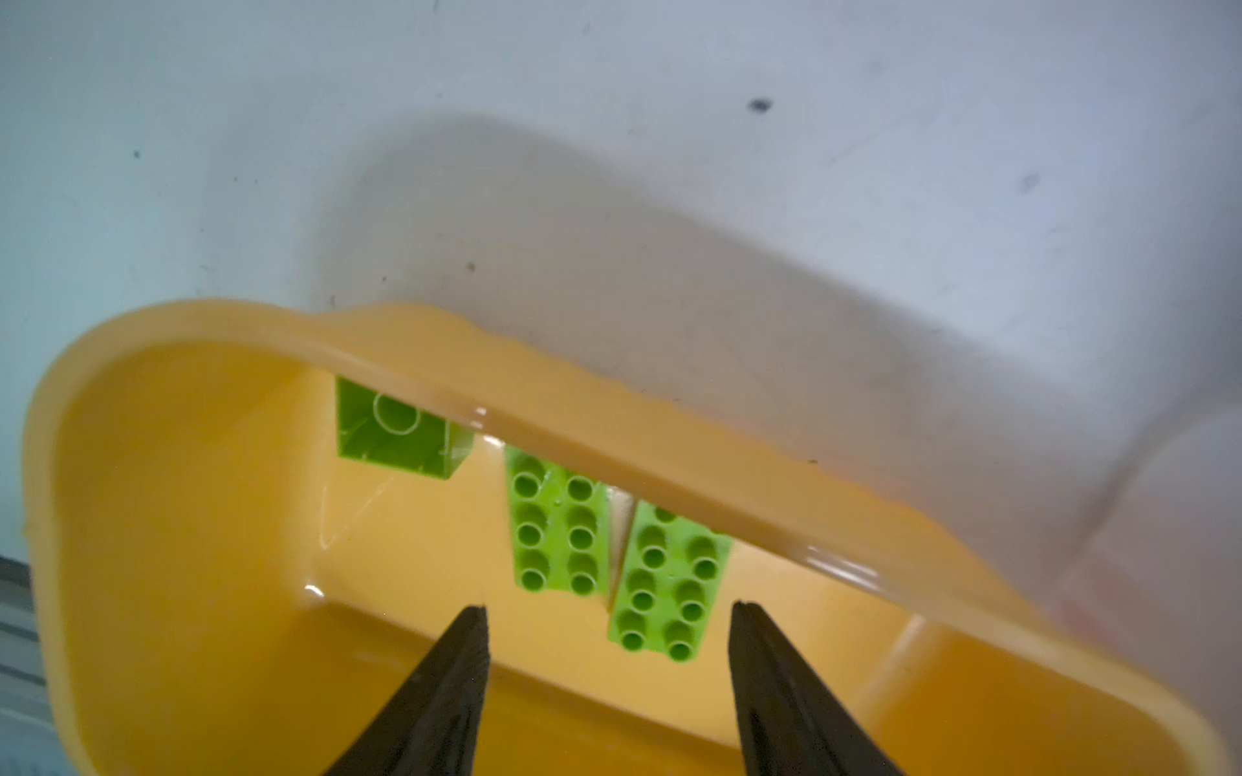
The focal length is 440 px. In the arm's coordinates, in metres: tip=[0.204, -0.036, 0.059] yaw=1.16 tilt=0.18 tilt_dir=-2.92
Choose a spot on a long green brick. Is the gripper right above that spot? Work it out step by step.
Long green brick: at (675, 551)
Spot straight below the gripper: (624, 500)
Offset right in the picture ≈ 0.016 m
Offset up in the picture ≈ -0.013 m
Picture right, in the arm's axes = (cos(yaw), sin(yaw)) = (cos(1.16), sin(1.16)) = (0.399, 0.917)
Picture up, in the arm's axes = (-sin(yaw), cos(yaw)) = (-0.917, 0.399)
Move = offset right × picture right + offset up × picture up = 0.016 × (0.399, 0.917) + (-0.013) × (-0.917, 0.399) = (0.018, 0.009) m
Goal = tip + move = (0.204, -0.036) + (0.018, 0.009) = (0.222, -0.027) m
Distance to move = √(0.018² + 0.009²) = 0.02012 m
Lined up (within 0.02 m)? 0.02012 ≥ 0.02, so no
